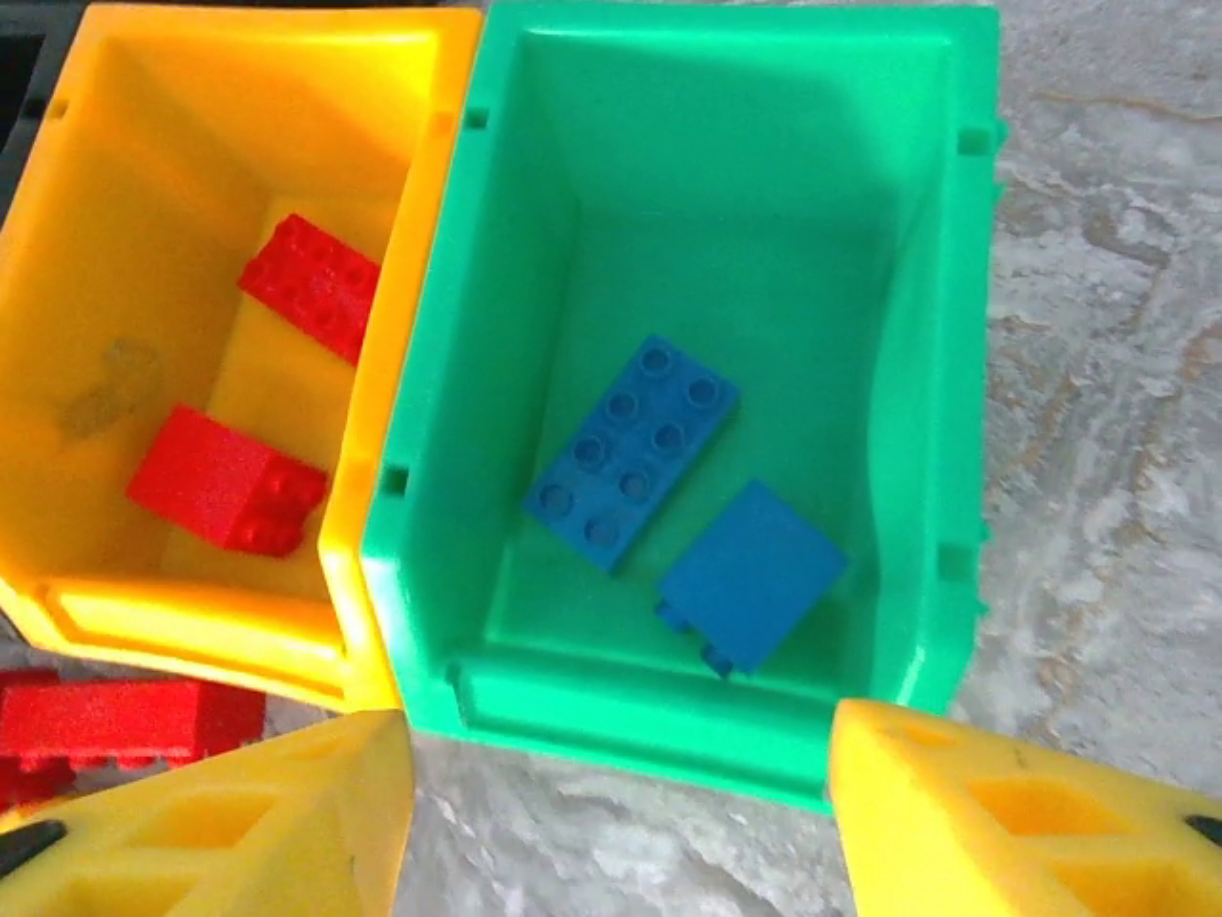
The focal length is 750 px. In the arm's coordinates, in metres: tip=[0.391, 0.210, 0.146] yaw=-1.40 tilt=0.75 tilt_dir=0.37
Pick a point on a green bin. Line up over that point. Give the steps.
Green bin: pixel (917, 287)
Where the gripper would land: (686, 713)
Error right in the image ≈ 0.060 m
Error up in the image ≈ 0.092 m
Image right, in the arm's axes = (cos(yaw), sin(yaw)) = (cos(-1.40), sin(-1.40)) = (0.170, -0.985)
Image up, in the arm's axes = (-sin(yaw), cos(yaw)) = (0.985, 0.170)
Move = error right * image right + error up * image up = 0.060 * (0.170, -0.985) + 0.092 * (0.985, 0.170) = (0.101, -0.043) m
Target = tip + move = (0.391, 0.210) + (0.101, -0.043) = (0.492, 0.167) m
Length of the move = sqrt(0.101^2 + (-0.043)^2) = 0.110 m
Lined up before moving (within 0.02 m)? 0.110 >= 0.02, so no
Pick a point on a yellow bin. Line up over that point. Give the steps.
Yellow bin: pixel (79, 287)
Where the gripper would land: (686, 713)
Error right in the image ≈ -0.162 m
Error up in the image ≈ 0.115 m
Image right, in the arm's axes = (cos(yaw), sin(yaw)) = (cos(-1.40), sin(-1.40)) = (0.170, -0.985)
Image up, in the arm's axes = (-sin(yaw), cos(yaw)) = (0.985, 0.170)
Move = error right * image right + error up * image up = -0.162 * (0.170, -0.985) + 0.115 * (0.985, 0.170) = (0.086, 0.179) m
Target = tip + move = (0.391, 0.210) + (0.086, 0.179) = (0.477, 0.389) m
Length of the move = sqrt(0.086^2 + 0.179^2) = 0.199 m
Lined up before moving (within 0.02 m)? 0.199 >= 0.02, so no
